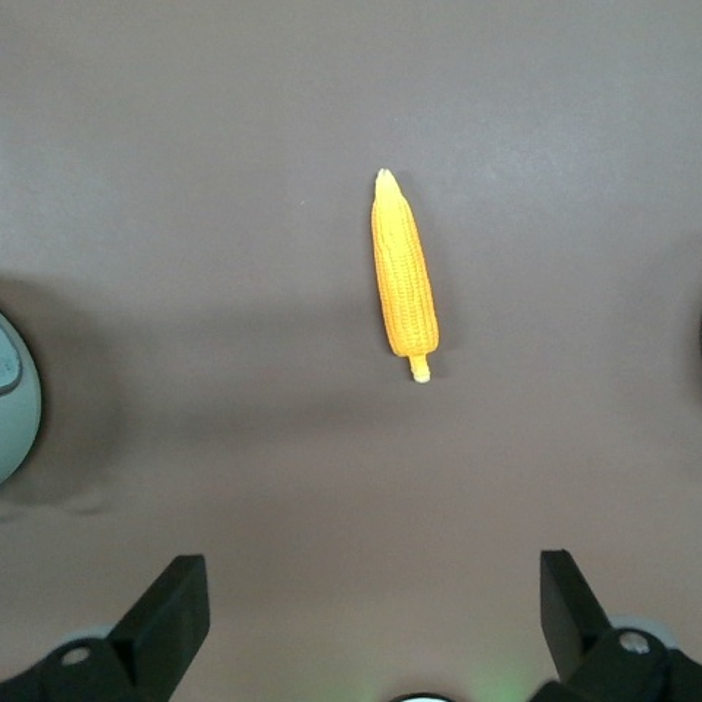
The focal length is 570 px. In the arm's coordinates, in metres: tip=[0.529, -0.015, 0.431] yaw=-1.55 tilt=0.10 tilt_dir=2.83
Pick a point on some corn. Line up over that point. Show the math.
Corn: at (411, 322)
Where the gripper would land: (411, 330)
Gap right in the image ~ 0.001 m
Gap up in the image ~ 0.008 m
Image right, in the arm's axes = (cos(yaw), sin(yaw)) = (cos(-1.55), sin(-1.55)) = (0.021, -1.000)
Image up, in the arm's axes = (-sin(yaw), cos(yaw)) = (1.000, 0.021)
Move = gap right * image right + gap up * image up = 0.001 * (0.021, -1.000) + 0.008 * (1.000, 0.021) = (0.008, -0.001) m
Goal = tip + move = (0.529, -0.015) + (0.008, -0.001) = (0.537, -0.016) m
Length of the move = sqrt(0.008**2 + (-0.001)**2) = 0.008 m
Lined up before moving (within 0.02 m)? 0.008 < 0.02, so yes
